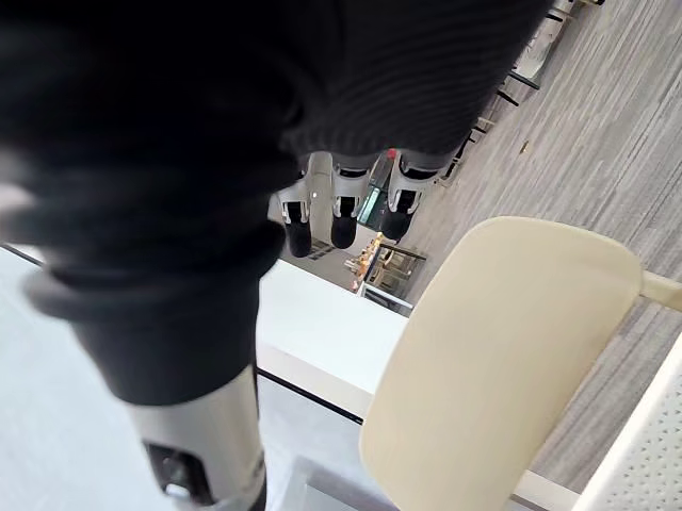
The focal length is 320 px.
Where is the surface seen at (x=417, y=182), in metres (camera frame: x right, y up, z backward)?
(0.035, 0.037, -0.135)

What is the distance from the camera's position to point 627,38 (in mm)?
1702

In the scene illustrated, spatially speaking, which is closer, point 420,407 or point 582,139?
point 420,407

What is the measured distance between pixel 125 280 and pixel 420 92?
6.1cm

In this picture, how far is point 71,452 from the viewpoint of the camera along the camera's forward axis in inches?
25.69

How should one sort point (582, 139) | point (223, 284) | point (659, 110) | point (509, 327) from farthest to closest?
point (582, 139)
point (659, 110)
point (509, 327)
point (223, 284)

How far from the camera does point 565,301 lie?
0.35 metres

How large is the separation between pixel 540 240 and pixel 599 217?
1.34 m

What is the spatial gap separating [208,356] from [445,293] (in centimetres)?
39.9

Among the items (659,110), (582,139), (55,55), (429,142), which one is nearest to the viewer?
(55,55)

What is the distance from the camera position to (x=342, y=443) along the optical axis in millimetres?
544

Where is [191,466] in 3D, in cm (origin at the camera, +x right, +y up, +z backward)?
(-2.9, -4.0, -6.6)

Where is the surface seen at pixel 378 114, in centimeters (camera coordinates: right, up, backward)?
(0.9, 3.2, -6.6)

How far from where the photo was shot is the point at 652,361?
873 mm

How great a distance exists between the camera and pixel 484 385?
38.9cm

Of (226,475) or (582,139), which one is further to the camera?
(582,139)

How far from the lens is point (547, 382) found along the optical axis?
0.37 m

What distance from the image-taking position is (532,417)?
37.2cm

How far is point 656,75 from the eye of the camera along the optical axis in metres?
1.34

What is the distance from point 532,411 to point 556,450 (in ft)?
3.25

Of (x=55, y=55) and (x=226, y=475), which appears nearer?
(x=55, y=55)

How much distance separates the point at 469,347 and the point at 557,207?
5.703 feet

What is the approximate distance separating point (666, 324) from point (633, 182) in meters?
0.66
